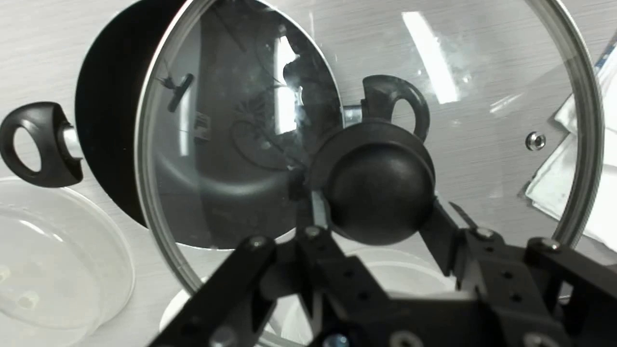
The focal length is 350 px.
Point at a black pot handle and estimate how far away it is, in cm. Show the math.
Location: (39, 117)
Edges: (25, 105), (47, 187)
Apparent size = sqrt((47 - 25)^2 + (187 - 105)^2) = 85 px
True size ≈ 8.0 cm
Distance = focal length * true size / apparent size = 350 * 8.0 / 85 = 32.9 cm
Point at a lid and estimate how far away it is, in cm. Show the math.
Location: (273, 73)
Edges: (135, 153), (597, 94)
Apparent size = sqrt((597 - 135)^2 + (153 - 94)^2) = 466 px
True size ≈ 24.8 cm
Distance = focal length * true size / apparent size = 350 * 24.8 / 466 = 18.6 cm
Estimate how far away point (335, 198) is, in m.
0.155
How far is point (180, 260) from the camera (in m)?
0.222
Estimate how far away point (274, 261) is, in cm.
11.3
